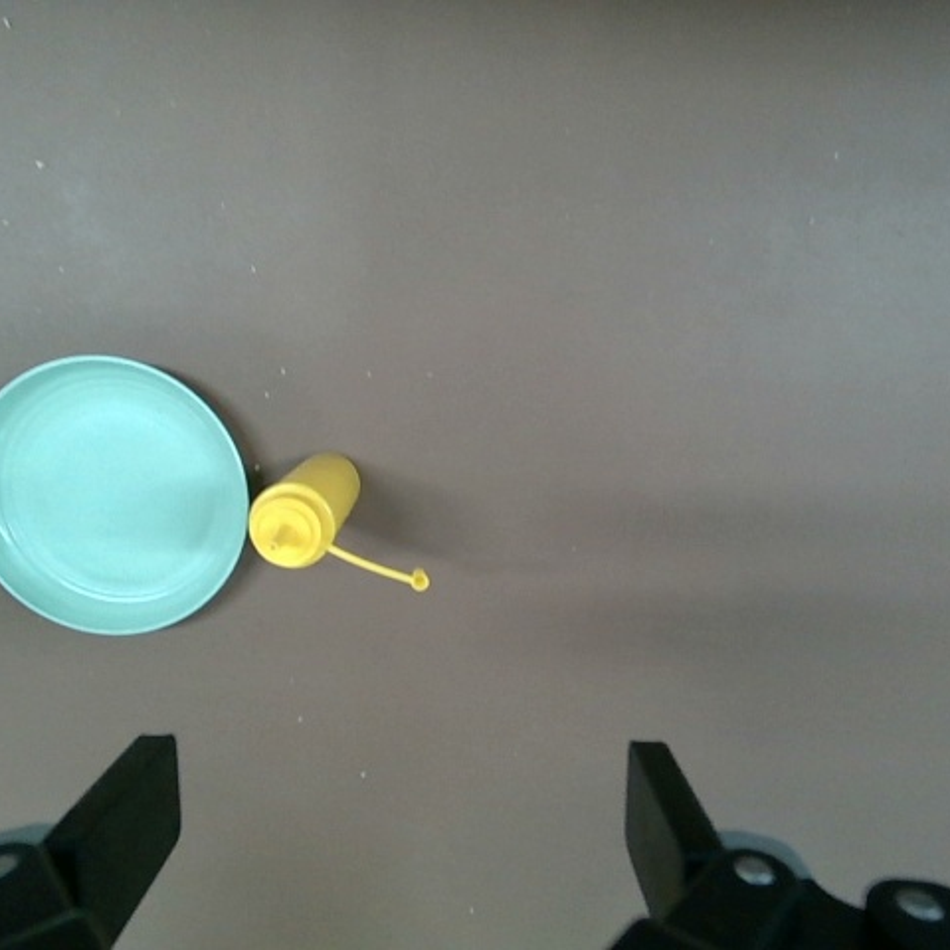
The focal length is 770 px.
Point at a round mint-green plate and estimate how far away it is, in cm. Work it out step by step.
Location: (105, 489)
Endpoints: (104, 357), (104, 632)
Span in the image = 632 − 357 = 275 px
True span ≈ 19.7 cm
Depth = focal length × true span ÷ span in the image = 770 × 19.7 ÷ 275 = 55.2 cm
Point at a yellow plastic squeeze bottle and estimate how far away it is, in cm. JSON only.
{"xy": [299, 515], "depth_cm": 41.3}
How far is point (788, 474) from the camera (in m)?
0.568
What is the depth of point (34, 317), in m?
0.531
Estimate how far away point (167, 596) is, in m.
0.556
